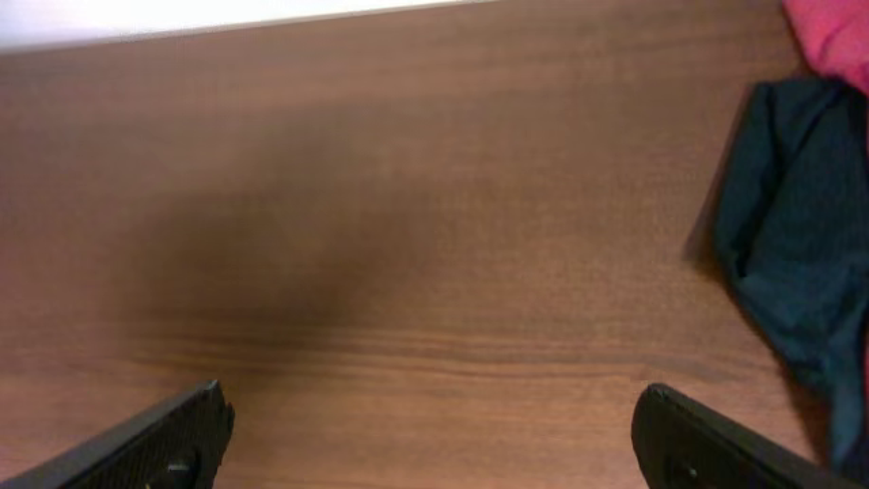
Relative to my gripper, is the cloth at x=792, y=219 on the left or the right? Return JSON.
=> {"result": "right"}
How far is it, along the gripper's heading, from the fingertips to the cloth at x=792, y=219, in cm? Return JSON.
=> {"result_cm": 20.8}
